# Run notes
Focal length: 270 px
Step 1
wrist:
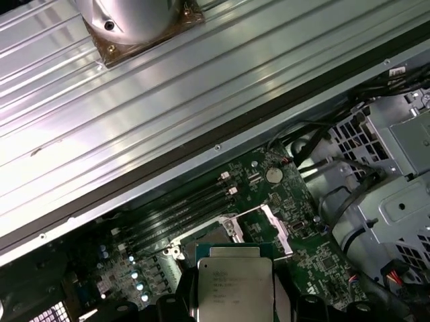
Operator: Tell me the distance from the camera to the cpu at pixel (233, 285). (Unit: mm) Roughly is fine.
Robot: 149 millimeters
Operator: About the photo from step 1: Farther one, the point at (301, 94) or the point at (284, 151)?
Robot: the point at (284, 151)
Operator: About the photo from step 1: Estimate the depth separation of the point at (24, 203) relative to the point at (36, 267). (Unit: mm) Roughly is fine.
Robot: 135 millimeters
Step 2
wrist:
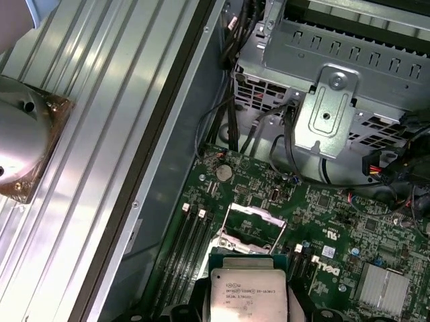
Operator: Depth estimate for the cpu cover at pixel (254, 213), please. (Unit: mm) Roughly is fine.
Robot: 320 millimeters
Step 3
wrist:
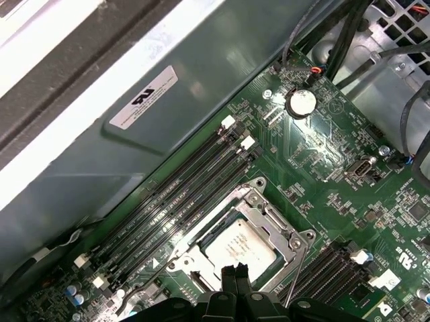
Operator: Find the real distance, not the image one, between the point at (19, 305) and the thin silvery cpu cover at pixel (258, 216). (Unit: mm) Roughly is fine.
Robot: 201 millimeters
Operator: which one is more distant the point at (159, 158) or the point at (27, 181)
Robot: the point at (159, 158)
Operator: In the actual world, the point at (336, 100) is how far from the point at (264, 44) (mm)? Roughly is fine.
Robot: 82 millimeters
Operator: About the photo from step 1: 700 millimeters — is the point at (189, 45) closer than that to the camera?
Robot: yes
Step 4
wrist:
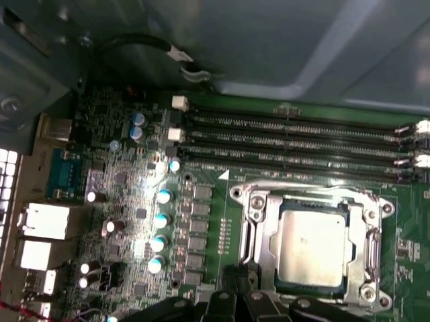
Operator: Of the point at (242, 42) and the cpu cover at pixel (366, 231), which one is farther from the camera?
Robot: the cpu cover at pixel (366, 231)
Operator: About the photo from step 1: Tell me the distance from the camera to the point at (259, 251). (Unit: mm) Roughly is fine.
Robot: 156 millimeters
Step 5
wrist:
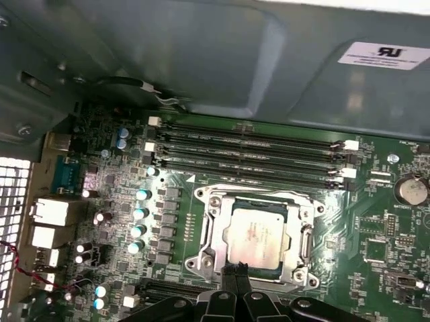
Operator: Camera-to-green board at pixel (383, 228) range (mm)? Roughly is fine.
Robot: 203 millimeters
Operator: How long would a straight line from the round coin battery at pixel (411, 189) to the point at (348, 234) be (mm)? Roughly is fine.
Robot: 58 millimeters
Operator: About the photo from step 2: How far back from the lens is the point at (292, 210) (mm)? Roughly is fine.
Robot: 318 millimeters
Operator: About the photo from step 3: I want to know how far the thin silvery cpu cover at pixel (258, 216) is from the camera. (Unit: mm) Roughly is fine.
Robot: 199 millimeters
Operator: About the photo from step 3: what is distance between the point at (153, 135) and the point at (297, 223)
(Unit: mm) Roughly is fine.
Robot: 131 millimeters
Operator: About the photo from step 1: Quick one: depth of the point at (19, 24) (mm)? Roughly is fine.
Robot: 397 millimeters
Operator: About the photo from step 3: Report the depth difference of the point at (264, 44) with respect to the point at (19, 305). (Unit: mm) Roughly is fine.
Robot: -44 millimeters
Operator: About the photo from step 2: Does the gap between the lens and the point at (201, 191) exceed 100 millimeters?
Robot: yes
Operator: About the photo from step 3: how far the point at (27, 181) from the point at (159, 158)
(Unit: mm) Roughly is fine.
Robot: 133 millimeters
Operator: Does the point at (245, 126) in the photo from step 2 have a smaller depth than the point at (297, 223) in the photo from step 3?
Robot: no
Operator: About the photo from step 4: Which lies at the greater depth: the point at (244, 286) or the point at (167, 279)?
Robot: the point at (167, 279)
